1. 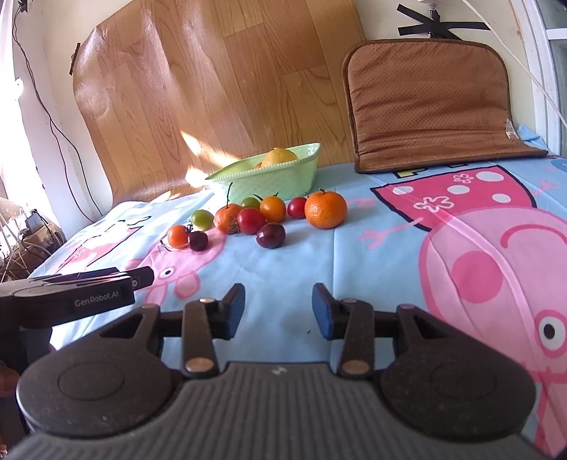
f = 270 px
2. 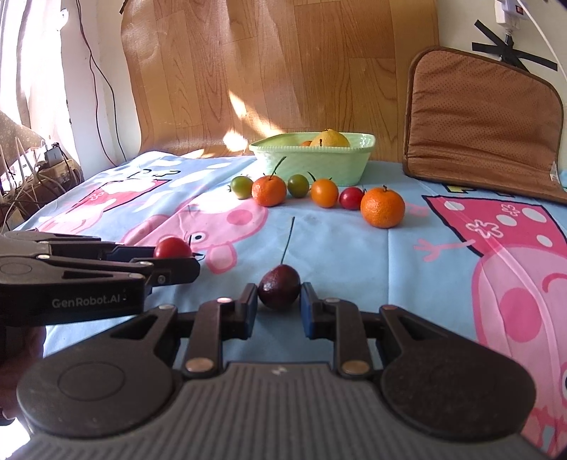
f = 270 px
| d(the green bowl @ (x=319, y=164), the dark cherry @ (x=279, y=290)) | 228 mm |
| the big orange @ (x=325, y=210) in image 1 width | 43 mm |
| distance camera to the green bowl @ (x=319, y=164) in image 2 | 328 mm |
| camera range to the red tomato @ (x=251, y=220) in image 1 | 287 mm |
